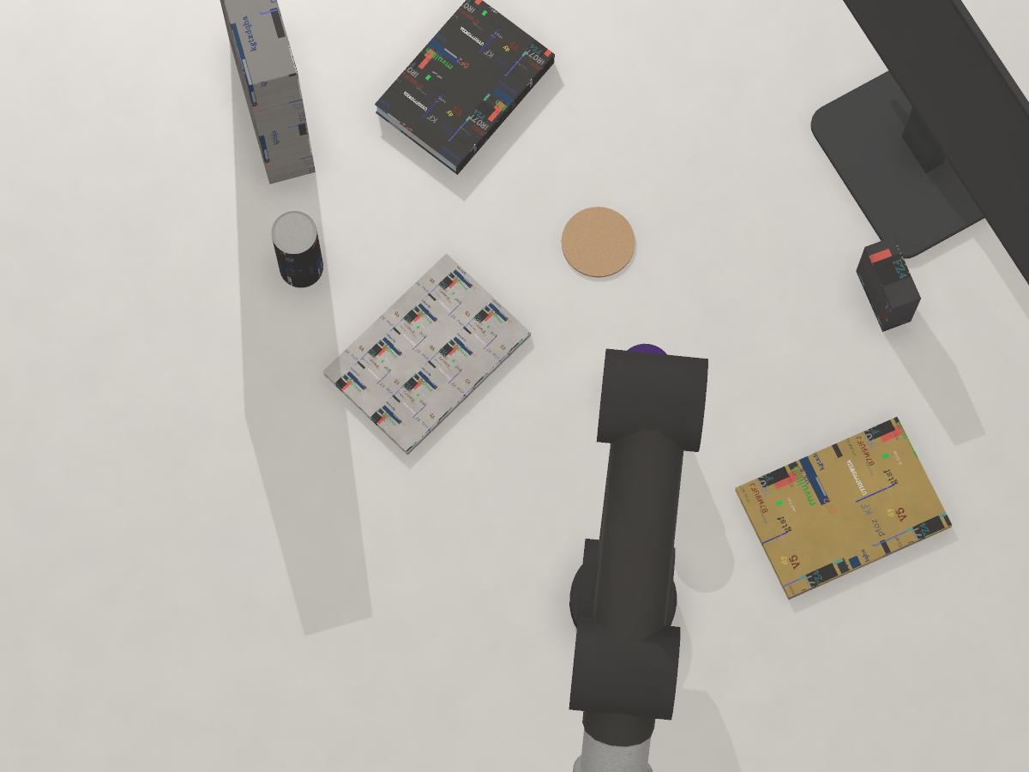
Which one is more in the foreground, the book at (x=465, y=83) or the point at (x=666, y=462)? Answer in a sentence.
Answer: The point at (x=666, y=462) sits closer.
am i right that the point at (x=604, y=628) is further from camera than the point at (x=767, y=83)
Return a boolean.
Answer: false
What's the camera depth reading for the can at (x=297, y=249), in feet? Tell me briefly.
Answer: 11.0 ft or so.
